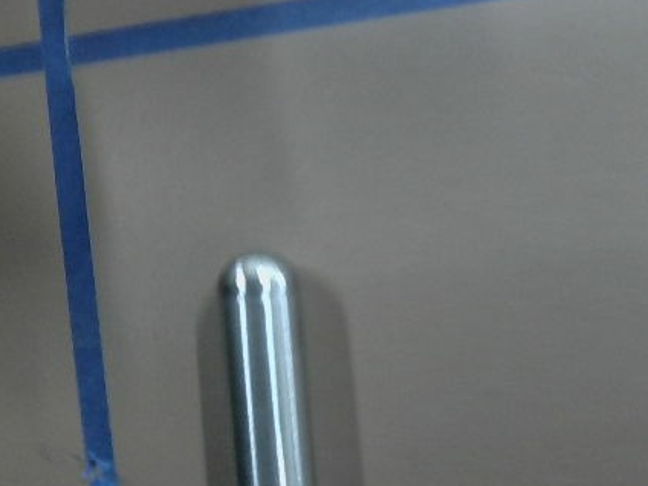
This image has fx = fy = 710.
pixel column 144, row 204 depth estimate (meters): 0.223
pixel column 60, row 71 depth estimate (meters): 0.226
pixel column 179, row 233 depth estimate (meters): 0.221
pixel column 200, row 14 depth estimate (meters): 0.219
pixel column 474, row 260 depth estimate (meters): 0.209
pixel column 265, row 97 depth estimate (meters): 0.216
